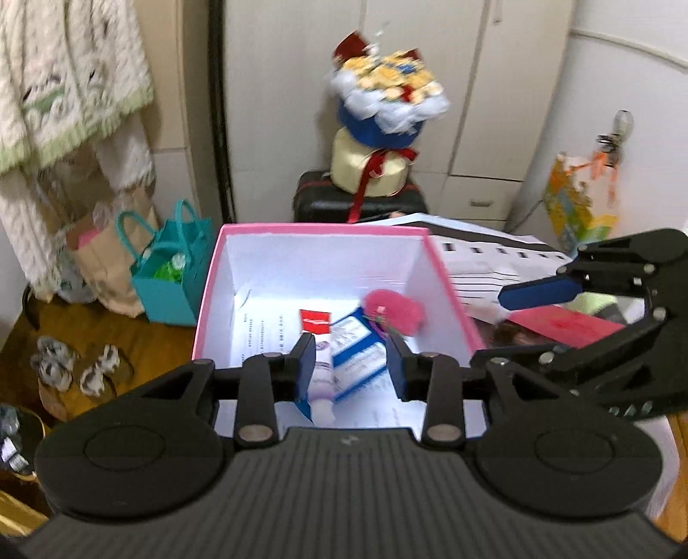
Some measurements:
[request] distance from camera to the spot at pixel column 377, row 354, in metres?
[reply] 0.309
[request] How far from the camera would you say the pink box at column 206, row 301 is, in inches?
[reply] 9.0
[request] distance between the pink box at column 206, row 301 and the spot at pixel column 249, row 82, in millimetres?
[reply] 729
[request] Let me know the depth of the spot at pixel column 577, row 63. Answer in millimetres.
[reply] 705
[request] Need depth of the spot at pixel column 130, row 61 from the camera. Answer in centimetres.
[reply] 56.9
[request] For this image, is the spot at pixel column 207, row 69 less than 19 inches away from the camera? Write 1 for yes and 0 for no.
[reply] 0
